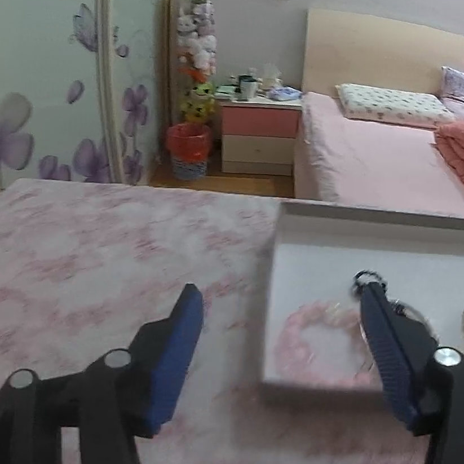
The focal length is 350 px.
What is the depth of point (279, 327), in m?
0.25
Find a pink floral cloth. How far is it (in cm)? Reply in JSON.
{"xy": [51, 280], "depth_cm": 26.8}
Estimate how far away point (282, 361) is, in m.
0.22
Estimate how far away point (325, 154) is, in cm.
135.9
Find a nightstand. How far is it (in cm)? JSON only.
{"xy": [260, 127], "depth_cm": 196.0}
